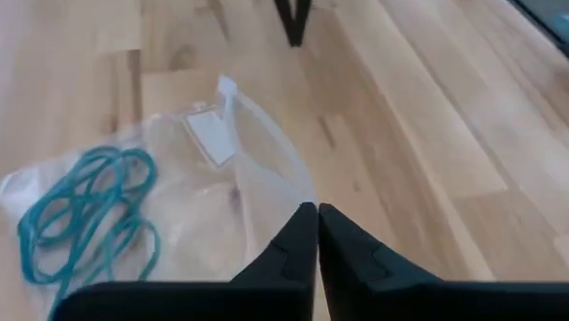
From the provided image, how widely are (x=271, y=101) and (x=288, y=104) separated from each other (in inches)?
0.50

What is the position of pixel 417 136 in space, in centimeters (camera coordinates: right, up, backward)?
(9.3, 1.7, -21.9)

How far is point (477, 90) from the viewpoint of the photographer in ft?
0.813

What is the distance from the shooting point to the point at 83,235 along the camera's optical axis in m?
0.167

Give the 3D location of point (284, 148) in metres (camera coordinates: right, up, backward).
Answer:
(0.000, 0.008, -0.207)

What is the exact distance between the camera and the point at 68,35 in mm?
252

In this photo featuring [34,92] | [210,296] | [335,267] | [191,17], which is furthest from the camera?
[191,17]

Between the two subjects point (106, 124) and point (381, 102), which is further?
point (381, 102)

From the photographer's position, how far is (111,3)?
27.9cm

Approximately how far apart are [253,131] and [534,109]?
21.9 centimetres

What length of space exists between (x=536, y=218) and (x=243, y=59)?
0.229 metres

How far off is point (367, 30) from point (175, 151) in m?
0.198

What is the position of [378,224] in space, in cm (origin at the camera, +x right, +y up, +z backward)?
(5.5, -3.7, -18.2)

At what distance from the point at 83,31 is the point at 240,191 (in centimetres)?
19.5

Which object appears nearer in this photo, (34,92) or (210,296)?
(210,296)

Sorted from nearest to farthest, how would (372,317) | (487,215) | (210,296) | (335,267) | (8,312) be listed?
1. (210,296)
2. (372,317)
3. (335,267)
4. (8,312)
5. (487,215)

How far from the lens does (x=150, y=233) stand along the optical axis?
0.558 ft

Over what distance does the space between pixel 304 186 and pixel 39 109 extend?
184 millimetres

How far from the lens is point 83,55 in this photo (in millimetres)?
241

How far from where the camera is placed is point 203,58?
247 mm

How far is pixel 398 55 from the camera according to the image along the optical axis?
0.265 metres

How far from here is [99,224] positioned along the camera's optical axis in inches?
6.72

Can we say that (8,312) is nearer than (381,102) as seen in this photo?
Yes
